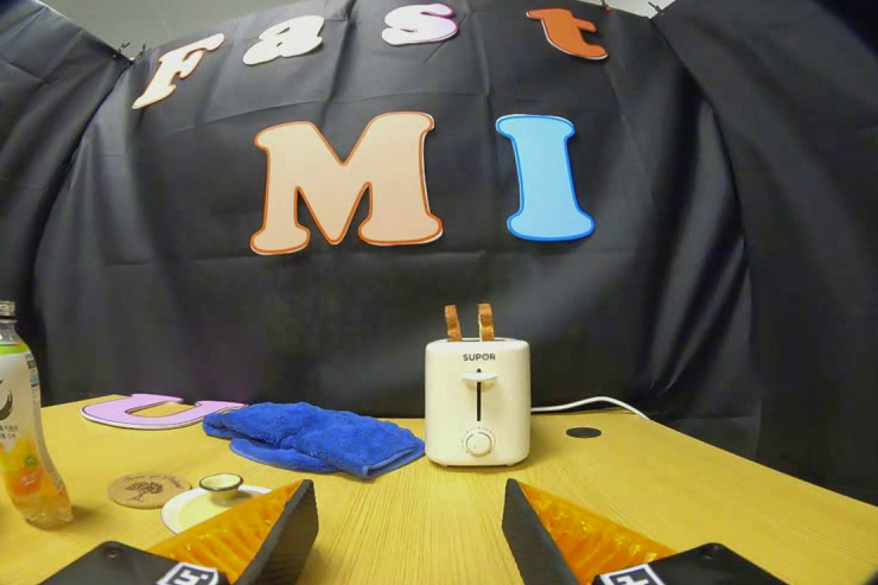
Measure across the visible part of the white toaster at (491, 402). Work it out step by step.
Actual size ≈ 13.0 cm
Edge pixels: (425, 402), (529, 402)
Size in pixels = 529 − 425 = 104 px
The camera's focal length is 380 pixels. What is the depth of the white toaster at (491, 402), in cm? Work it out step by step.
Depth = focal length × actual size / size in pixels = 380 × 13.0 / 104 = 47.5 cm
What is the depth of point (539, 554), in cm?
9.4
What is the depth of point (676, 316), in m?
0.646
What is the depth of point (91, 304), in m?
0.733
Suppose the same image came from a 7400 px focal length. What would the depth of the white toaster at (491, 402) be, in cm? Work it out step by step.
Depth = focal length × actual size / size in pixels = 7400 × 13.0 / 104 = 925.0 cm
